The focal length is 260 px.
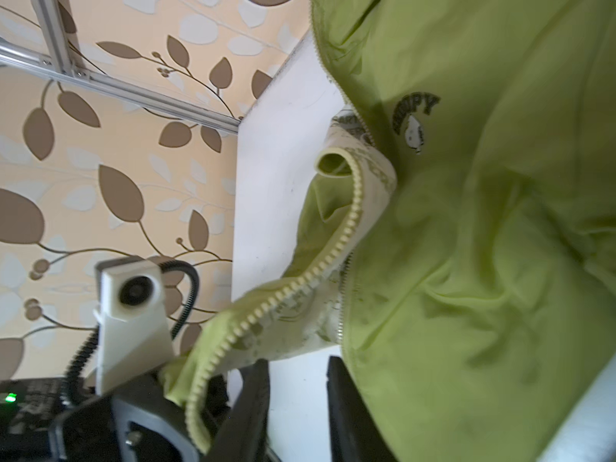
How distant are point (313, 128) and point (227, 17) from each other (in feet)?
0.917

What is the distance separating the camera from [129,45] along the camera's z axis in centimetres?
53.6

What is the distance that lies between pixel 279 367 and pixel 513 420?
1.183ft

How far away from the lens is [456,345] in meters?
0.206

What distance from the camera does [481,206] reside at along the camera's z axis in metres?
0.177

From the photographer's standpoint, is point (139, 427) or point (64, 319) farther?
point (64, 319)

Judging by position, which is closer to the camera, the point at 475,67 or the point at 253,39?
the point at 475,67

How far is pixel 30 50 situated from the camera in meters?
0.545

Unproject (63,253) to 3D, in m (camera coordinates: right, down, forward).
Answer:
(-0.555, 0.048, 0.564)

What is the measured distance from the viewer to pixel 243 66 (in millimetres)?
599

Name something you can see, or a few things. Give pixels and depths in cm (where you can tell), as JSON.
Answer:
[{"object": "cream teeth", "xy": [279, 299]}, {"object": "chest logo", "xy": [415, 120], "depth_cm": 19.4}]

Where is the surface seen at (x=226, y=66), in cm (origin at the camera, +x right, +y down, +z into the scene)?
(-19.5, -36.8, 59.8)

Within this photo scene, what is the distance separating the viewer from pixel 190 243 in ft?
2.381

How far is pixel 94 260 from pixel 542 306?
78.2 centimetres

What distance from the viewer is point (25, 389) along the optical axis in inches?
7.39

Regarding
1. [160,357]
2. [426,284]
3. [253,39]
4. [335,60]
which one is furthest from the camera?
[253,39]

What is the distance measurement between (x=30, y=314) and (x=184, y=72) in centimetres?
60.7

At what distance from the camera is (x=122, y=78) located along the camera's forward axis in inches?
24.80
